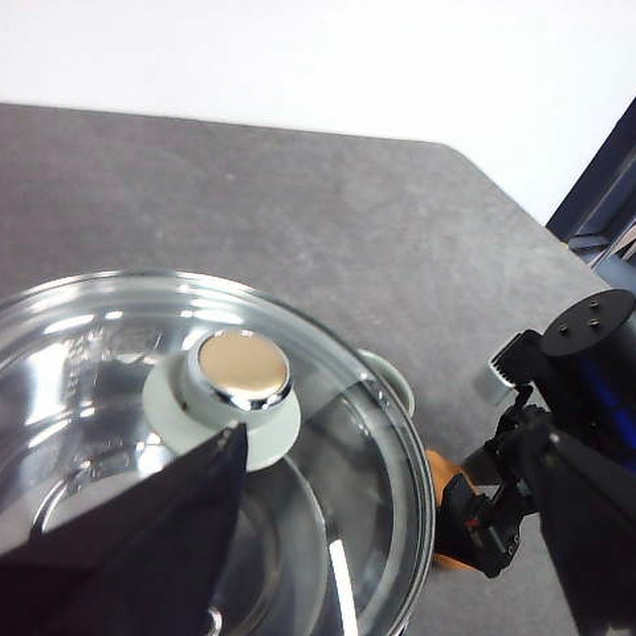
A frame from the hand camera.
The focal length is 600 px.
> how far sideways is the lid near (113, 439) from the tool tip
Measure in centimetres.
left: 15.5 centimeters
> How far is the lid near (113, 439) in front of your fingers, counting only the gripper's forward direction, in centimetres?
18.2 centimeters
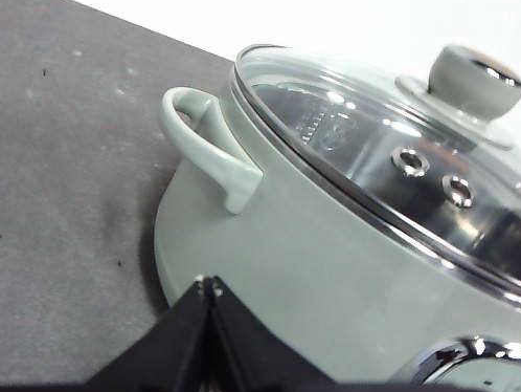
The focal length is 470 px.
> how far sideways is the pot near (326, 259) from the tool tip
Measure in centimetres.
right: 4.6 centimeters
> How far is the pot near (326, 259) in front of your fingers, counting only the gripper's forward direction, in centimetres?
5.1 centimeters
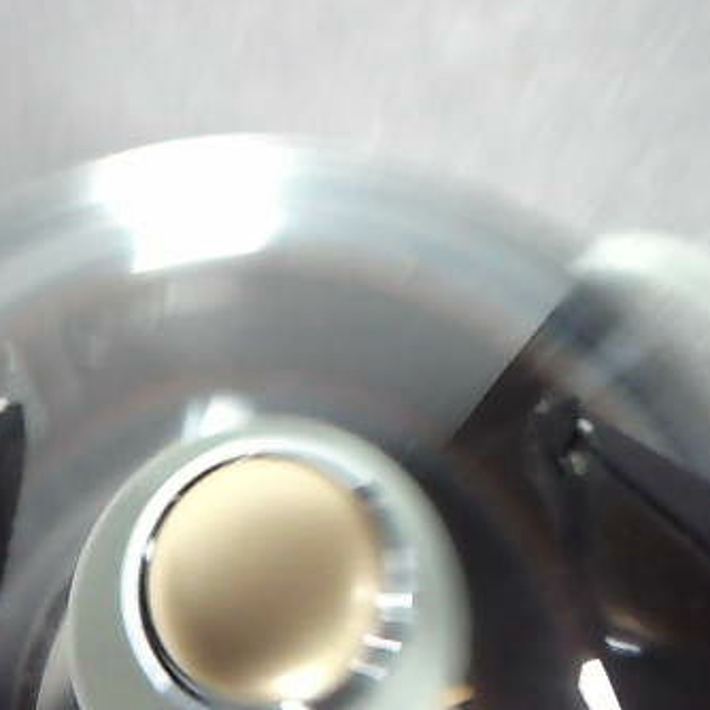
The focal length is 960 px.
> How far is the knob near (266, 577) in front of your fingers, counting only the gripper's forward direction, in centimetres?
1.7 centimeters
